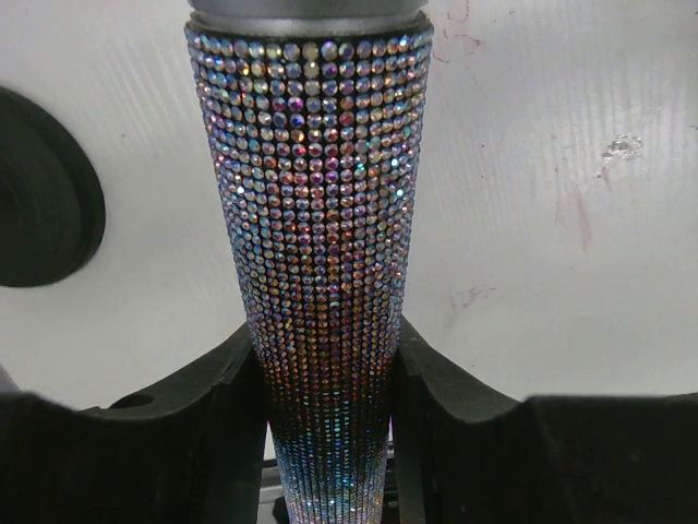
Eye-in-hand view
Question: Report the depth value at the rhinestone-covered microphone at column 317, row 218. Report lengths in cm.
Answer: 7.4 centimeters

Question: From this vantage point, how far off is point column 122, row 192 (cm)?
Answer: 23.7 centimeters

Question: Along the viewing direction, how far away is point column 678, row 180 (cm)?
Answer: 21.3 centimeters

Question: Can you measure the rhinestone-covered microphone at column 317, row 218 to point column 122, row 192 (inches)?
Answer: 8.1 inches

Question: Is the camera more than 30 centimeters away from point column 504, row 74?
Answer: no

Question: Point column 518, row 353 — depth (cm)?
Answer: 26.5 centimeters

